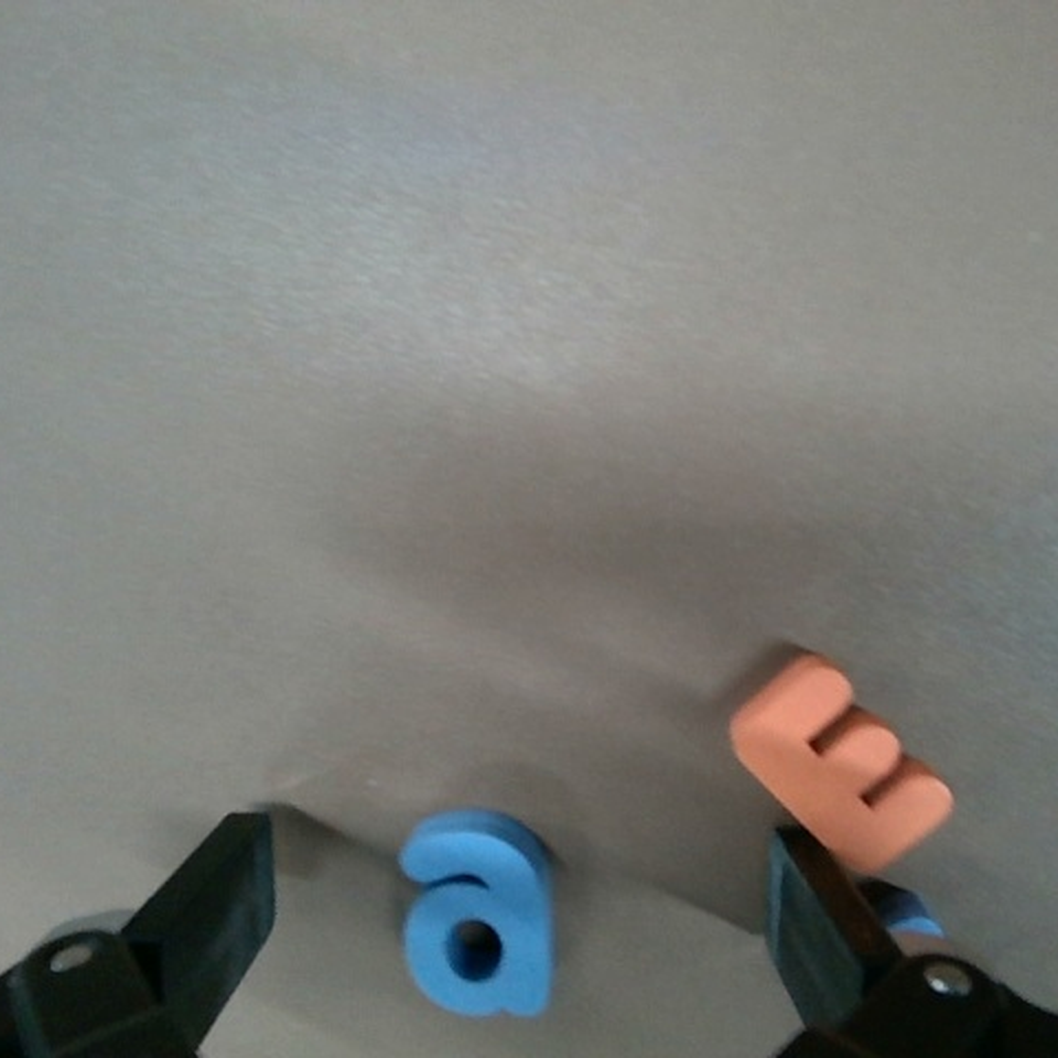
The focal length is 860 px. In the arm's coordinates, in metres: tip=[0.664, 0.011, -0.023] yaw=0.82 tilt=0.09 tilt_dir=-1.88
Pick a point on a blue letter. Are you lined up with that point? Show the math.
Blue letter: at (479, 920)
Spot straight below the gripper: (524, 861)
Gap right in the picture ≈ -0.006 m
Gap up in the picture ≈ -0.003 m
Picture right, in the arm's axes = (cos(yaw), sin(yaw)) = (cos(0.82), sin(0.82)) = (0.682, 0.731)
Picture up, in the arm's axes = (-sin(yaw), cos(yaw)) = (-0.731, 0.682)
Move = gap right × picture right + gap up × picture up = -0.006 × (0.682, 0.731) + (-0.003) × (-0.731, 0.682) = (-0.002, -0.006) m
Target = tip + move = (0.664, 0.011) + (-0.002, -0.006) = (0.662, 0.005) m
Distance to move = √((-0.002)² + (-0.006)²) = 0.006 m
Lined up (within 0.02 m)? 0.006 < 0.02, so yes
